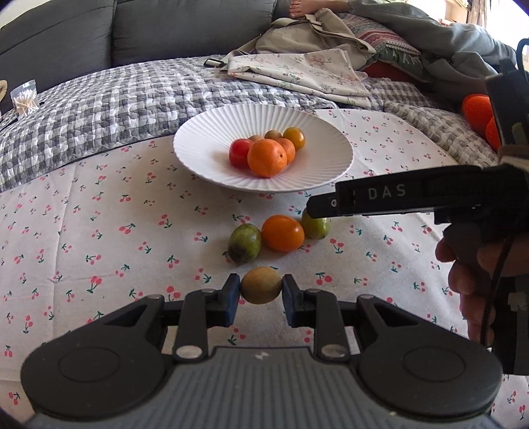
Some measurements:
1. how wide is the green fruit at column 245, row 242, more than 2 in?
no
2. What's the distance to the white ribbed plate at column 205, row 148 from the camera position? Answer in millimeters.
approximately 284 mm
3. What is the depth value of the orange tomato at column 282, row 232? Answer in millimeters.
approximately 202 mm
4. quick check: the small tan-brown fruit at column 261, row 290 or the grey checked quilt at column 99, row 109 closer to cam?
the small tan-brown fruit
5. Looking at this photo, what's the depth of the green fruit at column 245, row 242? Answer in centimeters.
approximately 19.3 cm
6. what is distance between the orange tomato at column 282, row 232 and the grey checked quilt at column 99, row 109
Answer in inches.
approximately 14.0 in
